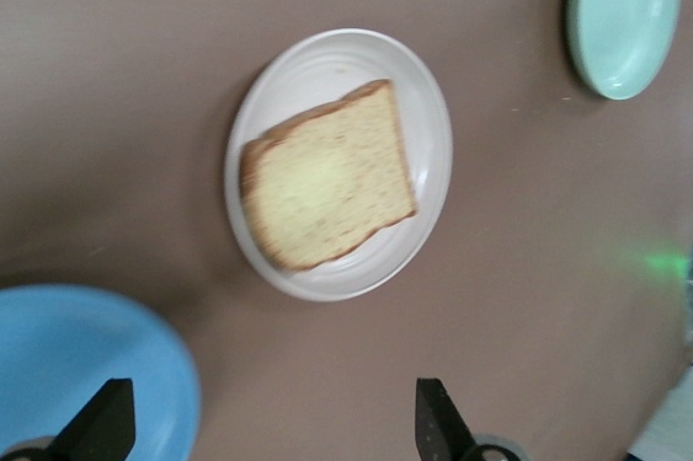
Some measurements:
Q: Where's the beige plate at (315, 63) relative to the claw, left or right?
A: Right.
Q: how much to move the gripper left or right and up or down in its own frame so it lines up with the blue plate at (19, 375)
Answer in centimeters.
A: The sideways and vertical offset from the gripper's axis to the blue plate at (19, 375) is 15.8 cm to the left and 4.5 cm down.
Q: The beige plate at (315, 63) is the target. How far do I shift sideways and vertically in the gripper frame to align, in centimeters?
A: It's 1.6 cm to the right and 15.0 cm up.
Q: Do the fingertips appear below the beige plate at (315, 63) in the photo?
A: Yes.
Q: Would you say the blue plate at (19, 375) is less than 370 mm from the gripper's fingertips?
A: Yes.
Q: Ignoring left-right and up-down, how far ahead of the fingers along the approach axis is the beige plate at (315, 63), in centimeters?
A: That'd be 19.2 cm.
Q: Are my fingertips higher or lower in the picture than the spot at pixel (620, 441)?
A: In the picture, the fingertips appear higher than the spot at pixel (620, 441).
